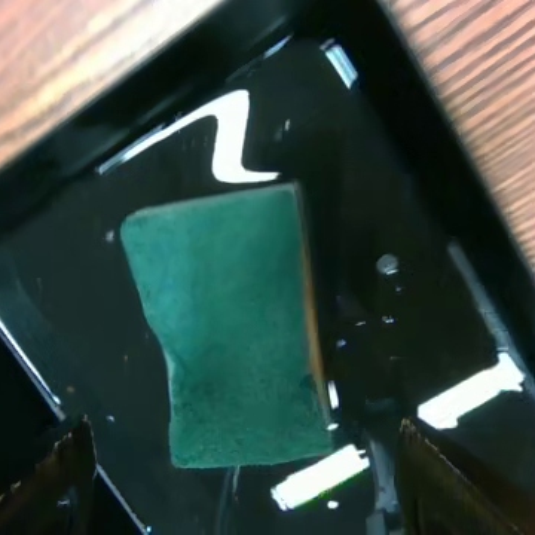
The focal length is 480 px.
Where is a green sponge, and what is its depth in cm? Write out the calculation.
Pixel: (234, 327)
Edge pixels: (206, 197), (246, 466)
Size in the image = sqrt((246 - 206)^2 + (466 - 197)^2) = 272 px
Actual size ≈ 9.0 cm
Distance = focal length * actual size / size in the image = 480 * 9.0 / 272 = 15.9 cm
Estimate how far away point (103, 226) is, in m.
0.181
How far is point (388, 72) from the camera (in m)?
0.150
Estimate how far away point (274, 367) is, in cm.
15.6
